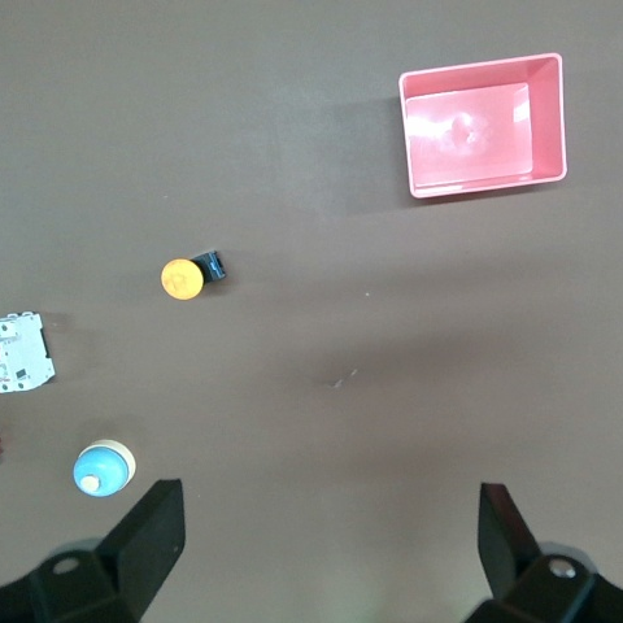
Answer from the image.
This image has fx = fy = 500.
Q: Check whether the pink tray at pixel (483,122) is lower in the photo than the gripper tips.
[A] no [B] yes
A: A
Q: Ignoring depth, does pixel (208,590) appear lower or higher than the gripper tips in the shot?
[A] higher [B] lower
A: B
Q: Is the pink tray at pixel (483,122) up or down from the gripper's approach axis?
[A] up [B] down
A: A
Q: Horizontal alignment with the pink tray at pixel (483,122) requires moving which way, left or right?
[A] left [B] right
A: B
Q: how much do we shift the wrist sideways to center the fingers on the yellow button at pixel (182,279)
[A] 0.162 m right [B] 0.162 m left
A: B
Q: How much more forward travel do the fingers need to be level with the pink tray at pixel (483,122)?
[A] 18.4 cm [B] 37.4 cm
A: B
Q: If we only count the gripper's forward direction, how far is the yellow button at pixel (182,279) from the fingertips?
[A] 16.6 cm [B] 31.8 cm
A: B
